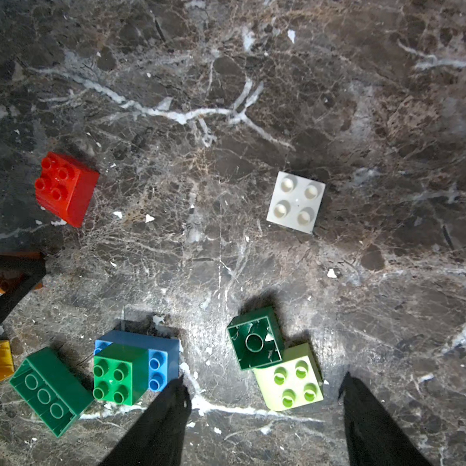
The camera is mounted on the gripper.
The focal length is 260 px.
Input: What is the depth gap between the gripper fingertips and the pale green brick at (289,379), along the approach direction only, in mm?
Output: 62 millimeters
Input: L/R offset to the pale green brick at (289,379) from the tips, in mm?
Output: right by 19 millimeters
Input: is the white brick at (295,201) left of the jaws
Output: no
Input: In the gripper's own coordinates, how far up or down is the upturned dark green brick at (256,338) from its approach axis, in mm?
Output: down by 57 millimeters
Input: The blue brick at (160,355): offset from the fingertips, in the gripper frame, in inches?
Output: left by 3.1 inches; down by 3.1 inches; forward by 3.2 inches
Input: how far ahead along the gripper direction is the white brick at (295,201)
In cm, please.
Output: 10.1 centimeters
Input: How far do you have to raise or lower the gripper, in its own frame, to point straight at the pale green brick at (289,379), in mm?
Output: down by 77 millimeters
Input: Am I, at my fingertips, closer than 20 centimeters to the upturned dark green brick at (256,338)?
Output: yes
